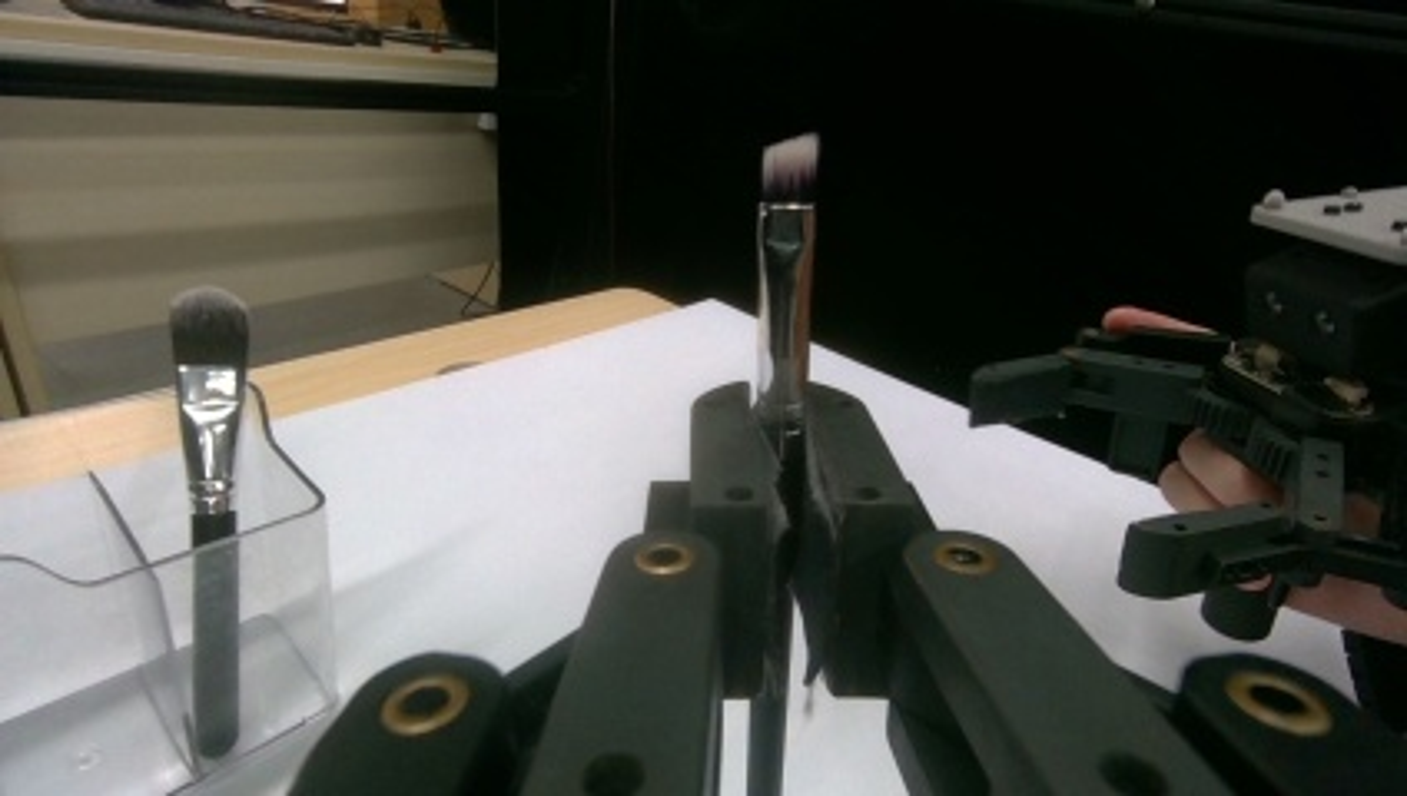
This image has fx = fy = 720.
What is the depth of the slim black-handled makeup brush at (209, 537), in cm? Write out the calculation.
Actual size ≈ 13.9 cm
Endpoints: (209, 290), (209, 754)
Size in the image = 754 − 290 = 464 px
Depth = focal length × actual size ÷ size in the image = 720 × 13.9 ÷ 464 = 21.6 cm
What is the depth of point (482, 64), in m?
1.60
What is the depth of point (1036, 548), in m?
0.40
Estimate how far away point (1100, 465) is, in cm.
50.0
